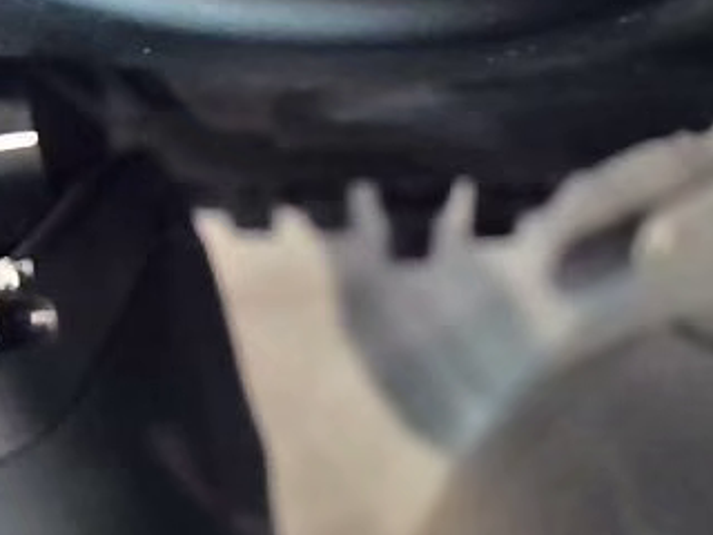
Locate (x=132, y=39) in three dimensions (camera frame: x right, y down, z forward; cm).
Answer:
(-1.4, -1.4, 4.2)

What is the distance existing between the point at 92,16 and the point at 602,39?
0.032 metres

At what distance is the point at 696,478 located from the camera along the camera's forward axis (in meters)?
0.114

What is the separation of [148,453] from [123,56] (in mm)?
28

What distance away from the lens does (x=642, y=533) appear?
107 mm

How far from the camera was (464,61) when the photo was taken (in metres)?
0.046

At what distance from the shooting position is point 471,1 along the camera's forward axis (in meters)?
0.042

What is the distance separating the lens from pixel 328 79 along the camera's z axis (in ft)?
0.156

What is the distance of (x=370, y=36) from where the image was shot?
4.3cm

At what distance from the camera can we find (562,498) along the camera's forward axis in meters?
0.124

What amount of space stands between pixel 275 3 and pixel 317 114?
0.013m

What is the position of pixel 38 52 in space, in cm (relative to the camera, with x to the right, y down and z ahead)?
(-2.1, -1.4, 4.3)

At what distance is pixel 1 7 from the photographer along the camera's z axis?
39 millimetres

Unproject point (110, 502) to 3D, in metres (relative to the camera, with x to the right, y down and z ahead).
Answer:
(-0.017, 0.016, 0.045)

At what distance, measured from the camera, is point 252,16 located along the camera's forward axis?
41mm
